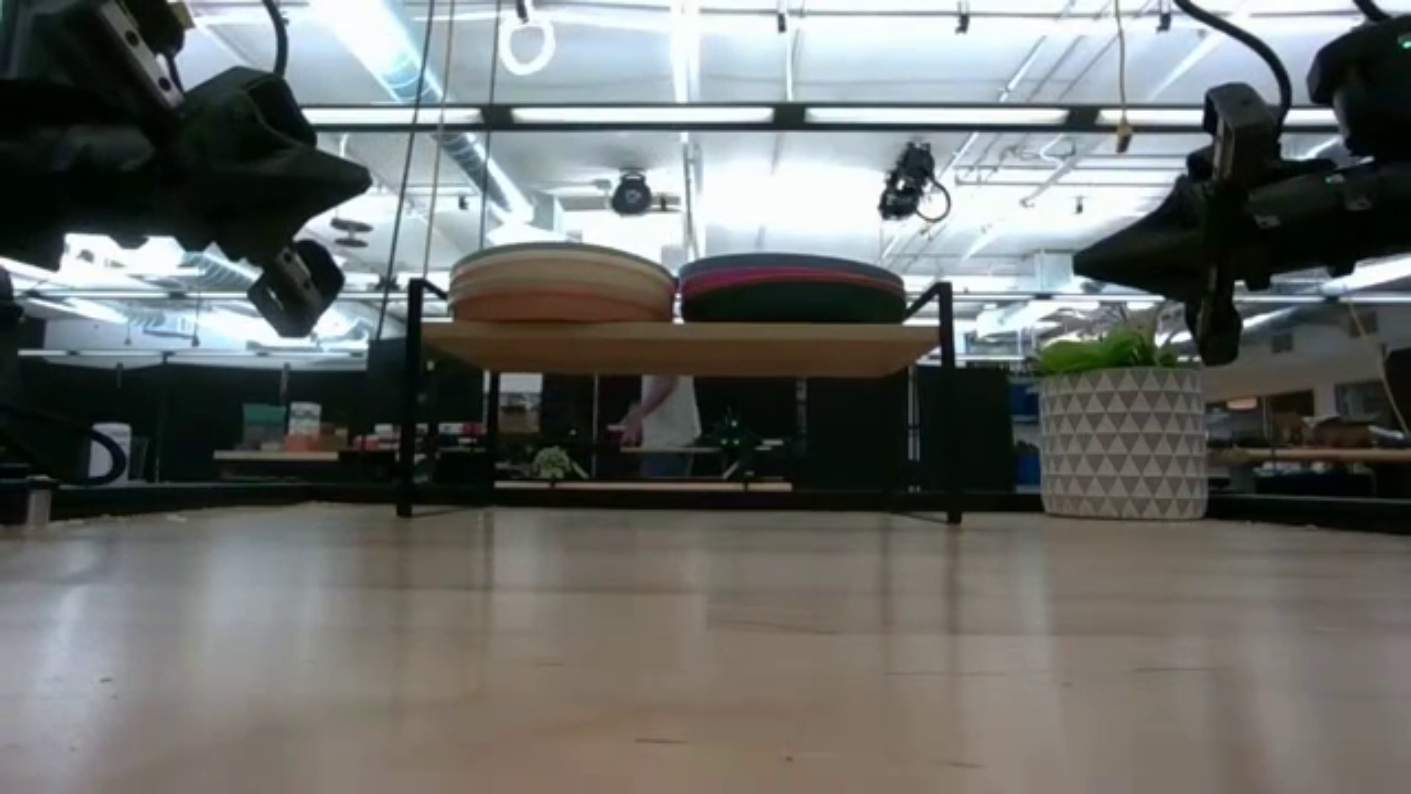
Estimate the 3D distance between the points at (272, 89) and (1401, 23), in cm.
64.0
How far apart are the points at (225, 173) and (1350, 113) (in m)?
0.619
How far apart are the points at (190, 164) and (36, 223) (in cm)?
13.2
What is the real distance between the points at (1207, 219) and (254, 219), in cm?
51.9
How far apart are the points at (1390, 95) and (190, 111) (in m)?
0.639
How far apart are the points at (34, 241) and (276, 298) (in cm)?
12.4
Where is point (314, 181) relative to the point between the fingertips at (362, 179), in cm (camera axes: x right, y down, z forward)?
-2.0, 0.3, -0.8
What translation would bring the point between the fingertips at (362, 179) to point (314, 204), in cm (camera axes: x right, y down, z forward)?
-2.4, 1.2, 0.0
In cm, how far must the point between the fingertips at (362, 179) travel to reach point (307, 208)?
3.1
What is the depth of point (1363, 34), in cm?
41.9
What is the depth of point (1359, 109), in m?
0.423
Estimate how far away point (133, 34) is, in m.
0.318
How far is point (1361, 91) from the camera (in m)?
0.421
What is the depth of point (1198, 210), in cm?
42.5
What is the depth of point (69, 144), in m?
0.358
